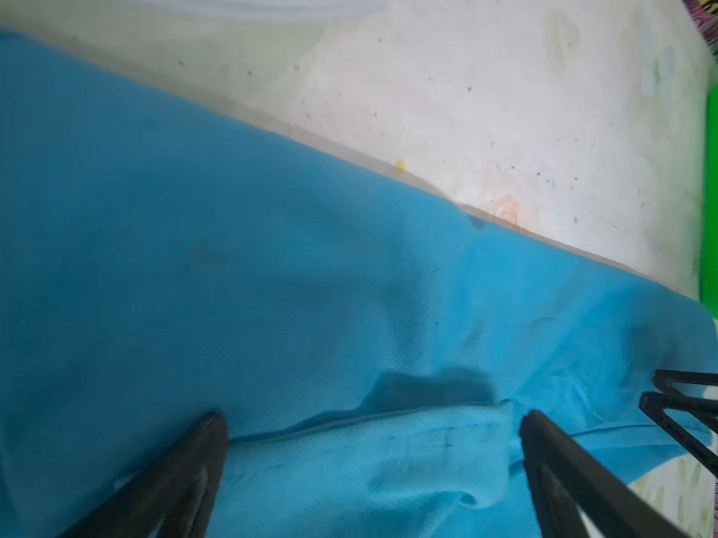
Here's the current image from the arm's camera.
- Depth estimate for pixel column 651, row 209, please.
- 303 mm.
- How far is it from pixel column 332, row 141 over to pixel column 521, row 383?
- 165 mm.
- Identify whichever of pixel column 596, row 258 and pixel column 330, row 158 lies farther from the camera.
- Pixel column 596, row 258.
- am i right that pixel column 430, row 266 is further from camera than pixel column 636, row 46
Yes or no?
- No.
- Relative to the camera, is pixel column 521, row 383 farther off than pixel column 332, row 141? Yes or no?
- Yes.
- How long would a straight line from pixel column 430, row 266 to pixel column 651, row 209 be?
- 327 mm.
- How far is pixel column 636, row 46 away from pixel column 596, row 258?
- 213 mm.
